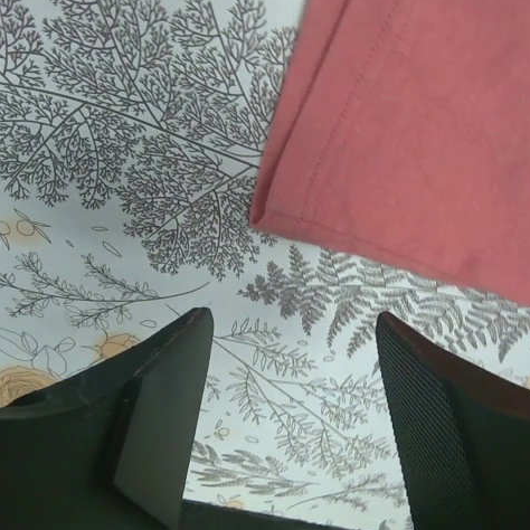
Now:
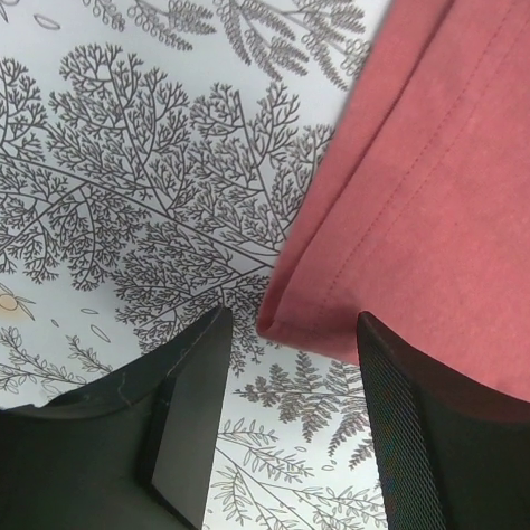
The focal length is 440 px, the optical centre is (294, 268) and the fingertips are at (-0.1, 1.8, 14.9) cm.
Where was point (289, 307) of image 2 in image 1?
[276, 202]
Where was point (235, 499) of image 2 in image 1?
[249, 399]
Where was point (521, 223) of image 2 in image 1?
[470, 101]
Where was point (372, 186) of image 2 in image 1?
[337, 79]
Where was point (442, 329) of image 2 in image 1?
[414, 210]
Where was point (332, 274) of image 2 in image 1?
[311, 167]
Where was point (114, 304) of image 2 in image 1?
[121, 219]
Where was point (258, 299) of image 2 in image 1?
[249, 199]
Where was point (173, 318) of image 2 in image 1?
[175, 226]
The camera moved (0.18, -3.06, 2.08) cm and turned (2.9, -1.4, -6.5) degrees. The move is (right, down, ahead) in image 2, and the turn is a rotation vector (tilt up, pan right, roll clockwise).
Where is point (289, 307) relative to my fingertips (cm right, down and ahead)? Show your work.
Match in image 1: (276, 202)
Lens distortion: small
Without the rotation = (276, 202) rotated by (-2.9, 1.4, 6.5) degrees = (293, 224)
Disparity in y = 224 − 307 = -83 px
Pixels from centre = 224 − 268 = -44 px
Depth = (focal length × move down − pixels from centre × move ahead) / disparity = (440 × (-3.06) − (-44) × 2.08) / (-83) = (-1346.4 − (-91.52)) / (-83) = -1254.88 / (-83) = 15.1 cm
Right of the camera = (x − centre x) × depth / focal length = (289 − 294) × 15.1 / 440 = -0.2 cm
Down from the camera = (y − centre y) × depth / focal length = (307 − 268) × 15.1 / 440 = 1.3 cm
From the fingertips = (right, down, depth) − fingertips = (-0.2, 1.3, 15.1) − (-0.1, 1.8, 14.9) = (-0.1, -0.5, 0.2) cm
Between the fingers? maybe
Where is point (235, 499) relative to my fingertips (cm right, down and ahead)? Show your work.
Match in image 1: (249, 399)
Lens distortion: small
Without the rotation = (249, 399) rotated by (-2.9, 1.4, 6.5) degrees = (243, 418)
Disparity in y = 418 − 499 = -81 px
Pixels from centre = 418 − 268 = 150 px
Depth = (focal length × move down − pixels from centre × move ahead) / disparity = (440 × (-3.06) − 150 × 2.08) / (-81) = (-1346.4 − 312) / (-81) = -1658.4 / (-81) = 20.5 cm
Right of the camera = (x − centre x) × depth / focal length = (235 − 294) × 20.5 / 440 = -2.7 cm
Down from the camera = (y − centre y) × depth / focal length = (499 − 268) × 20.5 / 440 = 10.8 cm
From the fingertips = (right, down, depth) − fingertips = (-2.7, 10.8, 20.5) − (-0.1, 1.8, 14.9) = (-2.6, 9.0, 5.6) cm
Between the fingers? no
